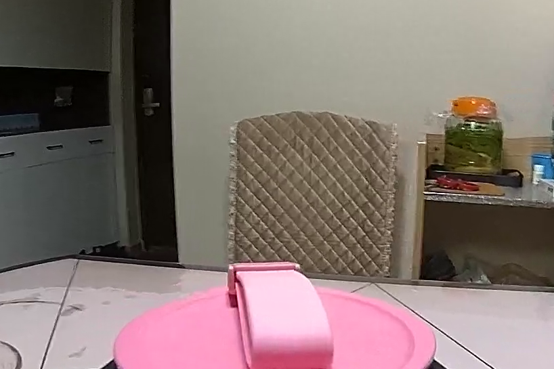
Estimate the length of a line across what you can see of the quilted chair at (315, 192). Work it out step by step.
Physical size ≈ 41.5 cm
Edge pixels: (229, 187), (396, 198)
Size in the image = √((396 − 229)² + (198 − 187)²) = 167 px
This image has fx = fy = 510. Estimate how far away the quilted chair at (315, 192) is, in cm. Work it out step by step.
Distance = focal length × physical size ÷ size in the image = 510 × 41.5 ÷ 167 = 126.7 cm
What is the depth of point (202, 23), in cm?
136.5
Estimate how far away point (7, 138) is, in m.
2.243
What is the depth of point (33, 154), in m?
2.432
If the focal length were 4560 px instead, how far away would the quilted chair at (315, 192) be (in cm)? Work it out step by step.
Distance = focal length × physical size ÷ size in the image = 4560 × 41.5 ÷ 167 = 1133.2 cm
